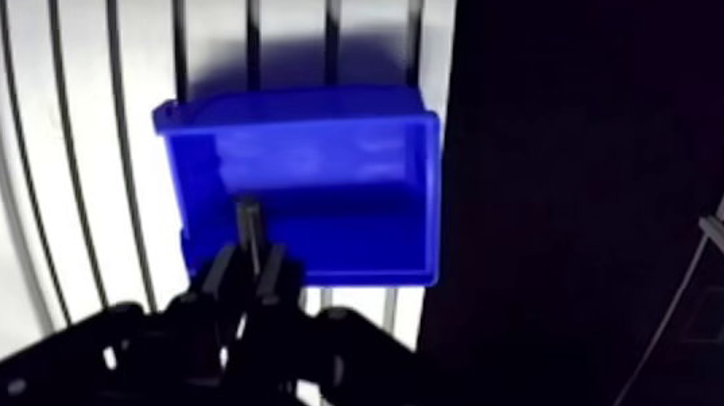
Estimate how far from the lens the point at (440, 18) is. 1.0 feet
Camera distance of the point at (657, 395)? 5.7 feet
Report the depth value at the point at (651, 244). 4.6 feet
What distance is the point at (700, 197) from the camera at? 4.4 feet
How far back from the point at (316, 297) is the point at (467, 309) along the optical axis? 3.7 feet
